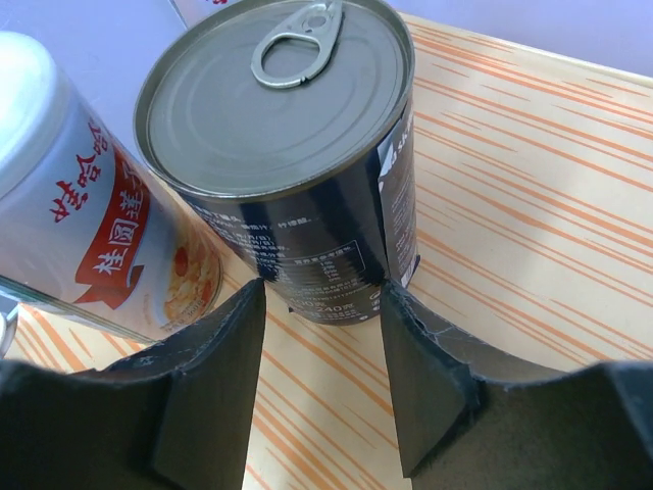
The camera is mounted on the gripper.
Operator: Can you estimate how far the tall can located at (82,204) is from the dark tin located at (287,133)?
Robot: Around 6.7 cm
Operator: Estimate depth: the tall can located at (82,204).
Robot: Around 11.2 cm
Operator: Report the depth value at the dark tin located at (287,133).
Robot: Around 8.6 cm
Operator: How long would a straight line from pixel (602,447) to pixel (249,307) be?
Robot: Around 9.0 cm
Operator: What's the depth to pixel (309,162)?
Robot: Around 8.1 cm
